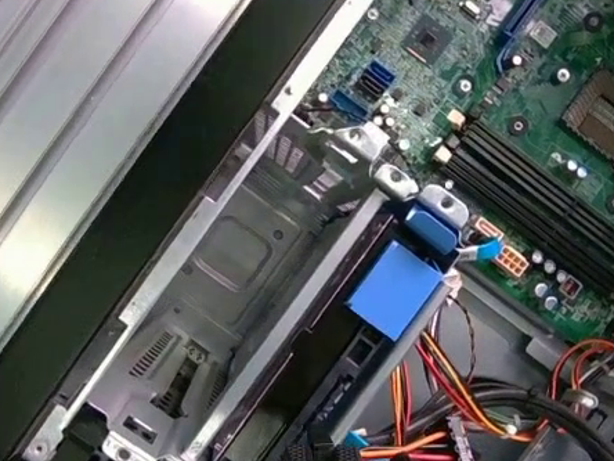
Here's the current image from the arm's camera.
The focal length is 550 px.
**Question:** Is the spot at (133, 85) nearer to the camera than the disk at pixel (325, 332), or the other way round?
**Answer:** the disk at pixel (325, 332)

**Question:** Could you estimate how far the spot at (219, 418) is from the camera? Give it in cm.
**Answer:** ~17.4 cm

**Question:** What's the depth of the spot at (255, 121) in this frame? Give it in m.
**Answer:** ~0.160 m

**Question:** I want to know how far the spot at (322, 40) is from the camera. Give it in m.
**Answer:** ~0.162 m

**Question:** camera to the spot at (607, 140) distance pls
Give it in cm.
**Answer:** ~32.4 cm

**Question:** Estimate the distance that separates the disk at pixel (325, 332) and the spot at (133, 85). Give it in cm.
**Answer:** ~21.7 cm

